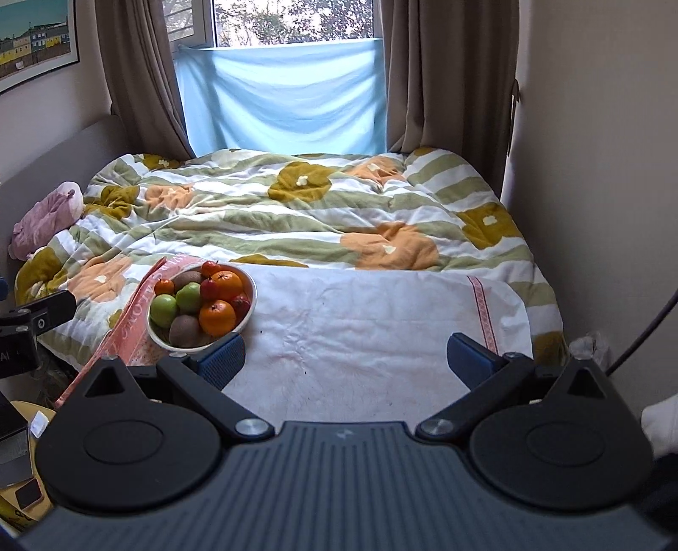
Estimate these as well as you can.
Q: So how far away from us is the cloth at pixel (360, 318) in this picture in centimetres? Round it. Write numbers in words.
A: fifty centimetres
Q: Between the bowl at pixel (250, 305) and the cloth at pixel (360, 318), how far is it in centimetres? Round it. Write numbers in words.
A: eighteen centimetres
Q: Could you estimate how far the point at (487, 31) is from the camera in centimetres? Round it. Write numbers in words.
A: one hundred one centimetres
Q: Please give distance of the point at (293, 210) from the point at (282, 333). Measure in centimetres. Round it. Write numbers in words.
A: sixty-eight centimetres
